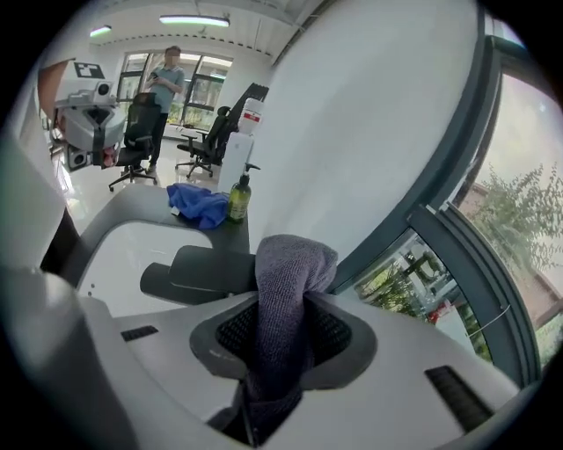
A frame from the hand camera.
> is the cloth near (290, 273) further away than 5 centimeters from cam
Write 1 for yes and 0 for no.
1
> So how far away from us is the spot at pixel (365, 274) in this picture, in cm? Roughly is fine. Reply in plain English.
The estimated depth of the spot at pixel (365, 274) from the camera is 54 centimeters.
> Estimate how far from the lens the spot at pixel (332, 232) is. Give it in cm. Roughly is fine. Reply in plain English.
In camera coordinates, the spot at pixel (332, 232) has a depth of 33 centimeters.
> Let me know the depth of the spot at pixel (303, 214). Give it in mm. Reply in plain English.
The spot at pixel (303, 214) appears at a camera distance of 330 millimeters.
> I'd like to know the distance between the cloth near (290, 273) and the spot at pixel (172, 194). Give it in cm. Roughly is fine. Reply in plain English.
Between the cloth near (290, 273) and the spot at pixel (172, 194), the distance is 44 centimeters.
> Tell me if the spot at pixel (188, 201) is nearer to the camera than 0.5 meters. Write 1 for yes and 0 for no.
1
